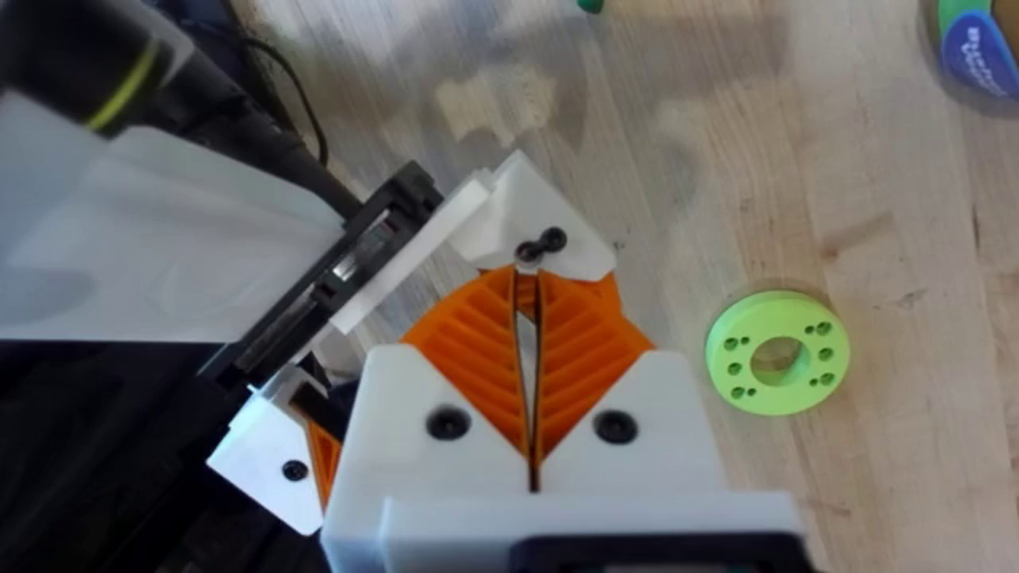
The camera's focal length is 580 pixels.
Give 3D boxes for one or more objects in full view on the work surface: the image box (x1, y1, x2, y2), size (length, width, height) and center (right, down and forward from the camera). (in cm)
1. green plastic ring: [705, 291, 850, 415], [9.0, 8.6, 2.0], [17.7, 4.3, 39.0] cm

